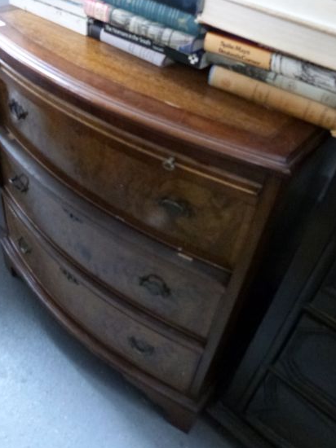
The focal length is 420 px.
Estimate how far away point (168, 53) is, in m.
0.712
